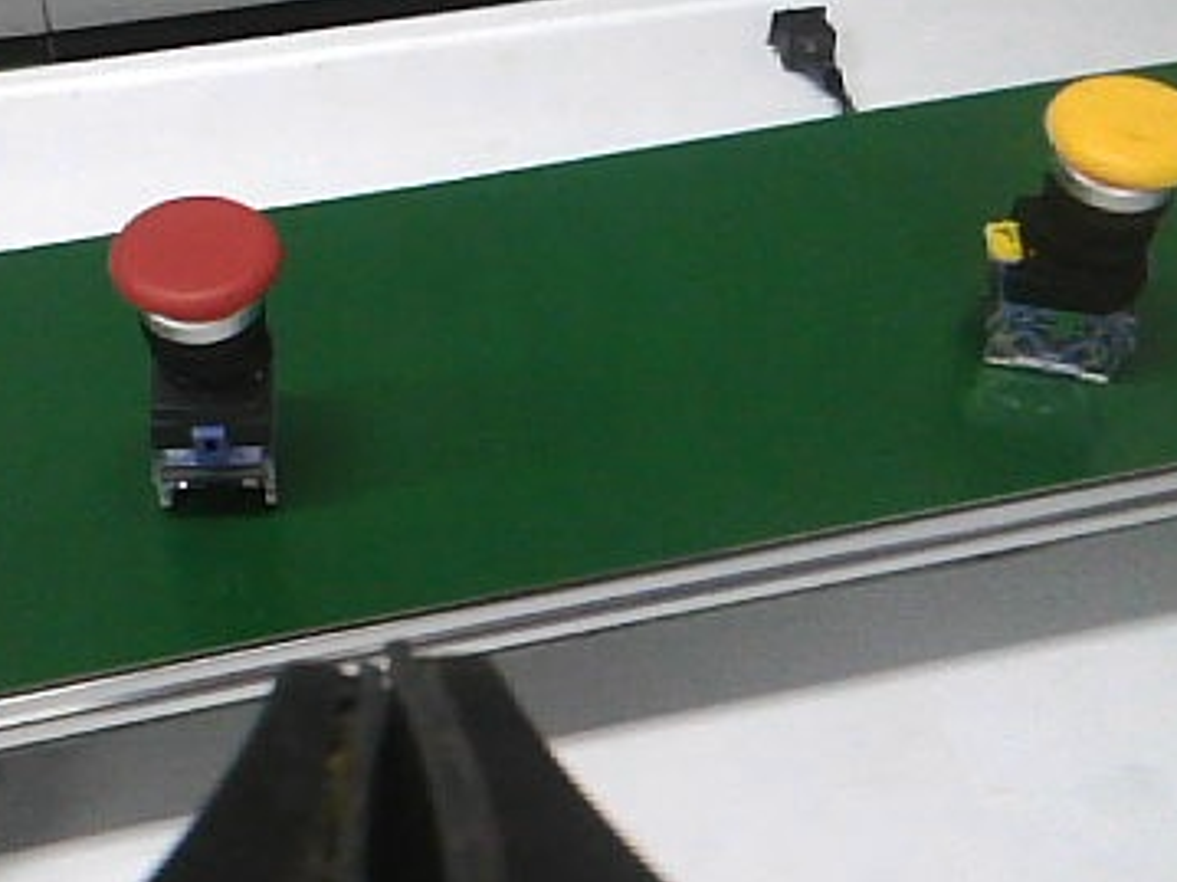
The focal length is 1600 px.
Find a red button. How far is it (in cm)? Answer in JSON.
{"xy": [198, 257], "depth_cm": 34.1}
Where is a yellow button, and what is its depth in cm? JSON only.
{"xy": [1129, 132], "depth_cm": 37.8}
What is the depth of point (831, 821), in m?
0.416
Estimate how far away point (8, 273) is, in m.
0.456
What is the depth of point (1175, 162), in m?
0.372
